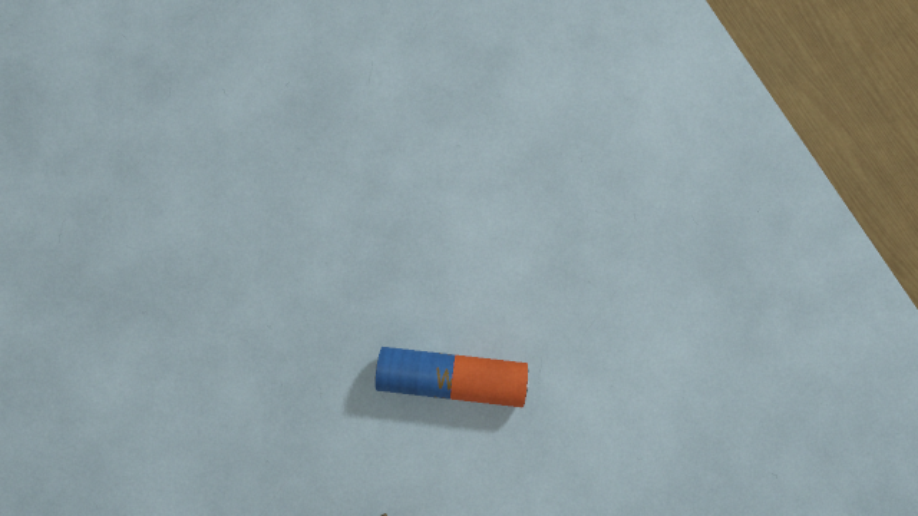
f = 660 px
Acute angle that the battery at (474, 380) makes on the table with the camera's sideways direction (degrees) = 6
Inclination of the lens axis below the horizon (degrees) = 80
